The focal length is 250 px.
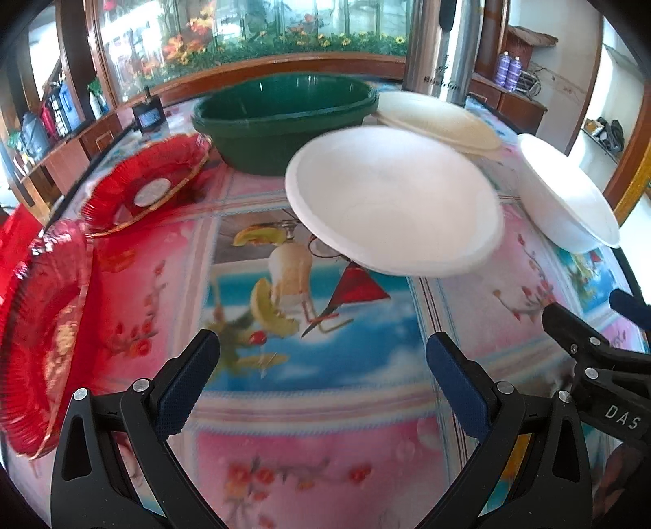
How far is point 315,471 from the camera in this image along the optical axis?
88 mm

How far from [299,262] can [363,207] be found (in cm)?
6.0

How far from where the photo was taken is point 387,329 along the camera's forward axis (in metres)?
0.13

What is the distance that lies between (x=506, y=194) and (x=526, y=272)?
0.10 meters

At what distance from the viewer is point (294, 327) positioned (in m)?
0.13

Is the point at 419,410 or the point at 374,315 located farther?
the point at 374,315

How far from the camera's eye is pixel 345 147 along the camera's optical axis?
158mm

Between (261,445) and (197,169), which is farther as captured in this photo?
(197,169)

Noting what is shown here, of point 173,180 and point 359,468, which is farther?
point 173,180

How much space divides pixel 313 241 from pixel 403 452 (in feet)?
0.45

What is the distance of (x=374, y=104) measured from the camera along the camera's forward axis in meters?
0.17

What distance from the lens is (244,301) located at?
5.55 inches

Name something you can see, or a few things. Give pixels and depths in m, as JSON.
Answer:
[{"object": "dark green basin", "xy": [281, 109], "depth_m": 0.263}, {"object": "white bowl", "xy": [392, 199], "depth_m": 0.176}, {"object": "floral tablecloth", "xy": [325, 407], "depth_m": 0.108}, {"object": "cream bowl", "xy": [439, 118], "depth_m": 0.243}]

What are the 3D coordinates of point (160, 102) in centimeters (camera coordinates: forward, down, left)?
(31.9, -30.6, 30.3)

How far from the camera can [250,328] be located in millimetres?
131

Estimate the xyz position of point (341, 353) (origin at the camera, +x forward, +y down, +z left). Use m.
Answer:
(0.123, 0.045, -0.010)

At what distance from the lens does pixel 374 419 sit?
0.338 feet

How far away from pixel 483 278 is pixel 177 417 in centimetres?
18.5
